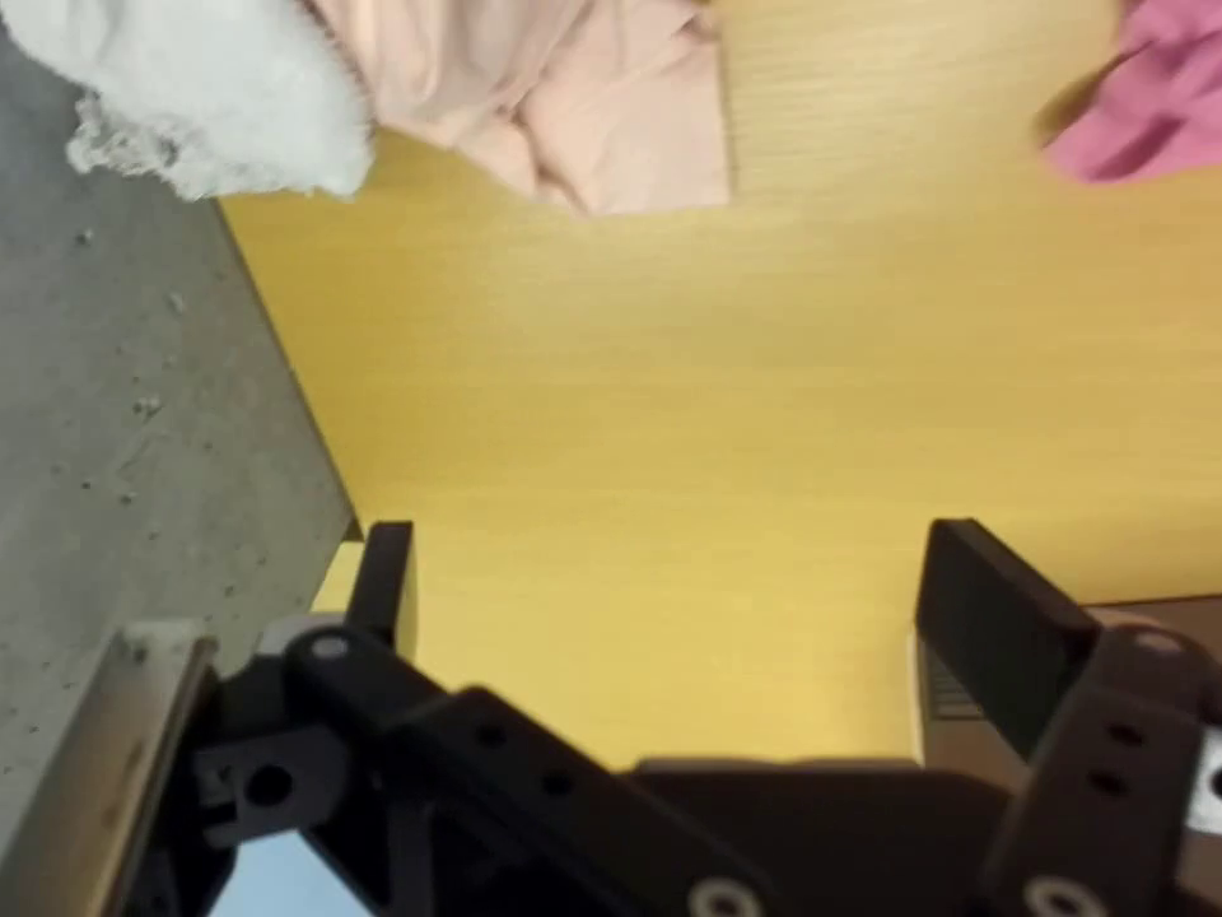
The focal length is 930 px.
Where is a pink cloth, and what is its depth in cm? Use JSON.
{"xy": [567, 91], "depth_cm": 47.4}
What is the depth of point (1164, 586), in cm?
61.3
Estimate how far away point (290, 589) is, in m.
0.684
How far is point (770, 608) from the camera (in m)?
0.731
